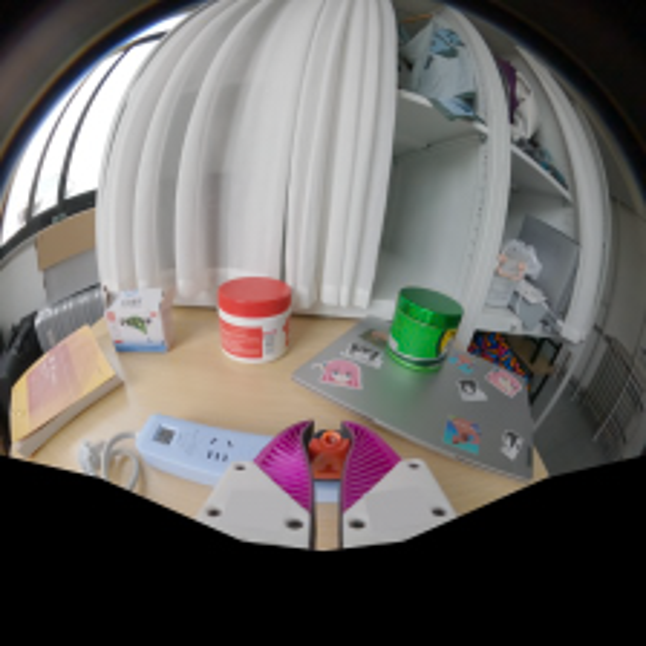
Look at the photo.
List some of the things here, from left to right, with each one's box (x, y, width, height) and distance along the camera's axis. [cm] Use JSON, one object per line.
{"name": "small white box", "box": [104, 288, 69, 64], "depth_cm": 27.4}
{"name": "white power strip", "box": [136, 415, 135, 70], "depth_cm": 15.8}
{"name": "white jar with red lid", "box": [219, 277, 72, 86], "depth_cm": 28.4}
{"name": "silver laptop", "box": [294, 317, 240, 162], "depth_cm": 25.0}
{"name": "green jar", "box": [389, 288, 75, 84], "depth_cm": 28.9}
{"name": "white shelf", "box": [392, 89, 95, 67], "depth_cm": 42.1}
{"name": "white shelf", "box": [476, 306, 78, 31], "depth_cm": 47.5}
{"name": "white power strip", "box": [516, 280, 32, 23], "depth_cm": 47.3}

